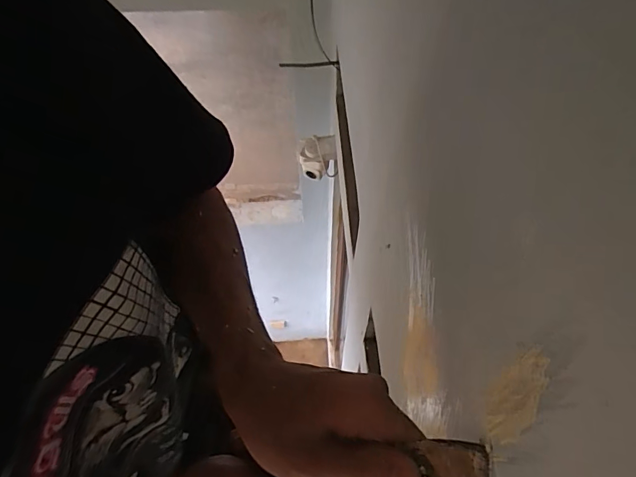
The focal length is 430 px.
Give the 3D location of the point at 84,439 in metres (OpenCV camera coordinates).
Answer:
(-0.154, 0.132, 0.297)

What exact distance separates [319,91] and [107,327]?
57.40 inches

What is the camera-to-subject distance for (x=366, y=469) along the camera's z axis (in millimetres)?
219

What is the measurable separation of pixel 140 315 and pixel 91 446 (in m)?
0.103

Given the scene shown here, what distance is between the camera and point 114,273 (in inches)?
10.03

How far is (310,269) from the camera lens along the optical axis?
1.742 metres

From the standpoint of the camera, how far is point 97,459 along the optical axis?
12.74 inches

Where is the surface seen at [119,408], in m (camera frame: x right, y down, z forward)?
(-0.143, 0.122, 0.322)

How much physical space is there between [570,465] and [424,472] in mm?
530

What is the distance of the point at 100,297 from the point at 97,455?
145 millimetres

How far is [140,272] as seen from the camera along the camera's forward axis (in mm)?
283

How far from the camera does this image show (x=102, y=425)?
31.3 cm

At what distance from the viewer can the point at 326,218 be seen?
171.9 centimetres

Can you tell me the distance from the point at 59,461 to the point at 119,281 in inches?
4.49

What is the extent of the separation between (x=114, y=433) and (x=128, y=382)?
0.179 feet

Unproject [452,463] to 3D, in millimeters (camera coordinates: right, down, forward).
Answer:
(64, 107, 205)

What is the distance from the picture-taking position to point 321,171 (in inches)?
45.25

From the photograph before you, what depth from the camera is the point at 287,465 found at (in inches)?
9.01
